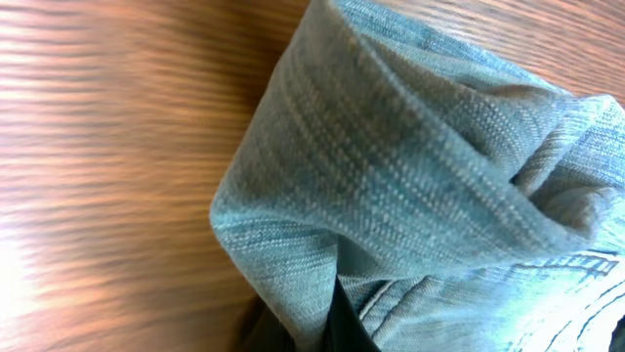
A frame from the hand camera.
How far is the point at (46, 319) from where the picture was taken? 8.3 cm, roughly.
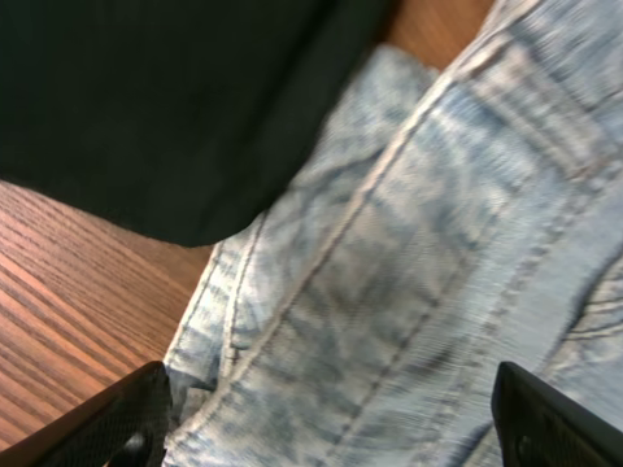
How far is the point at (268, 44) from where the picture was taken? 13.3 cm, roughly.
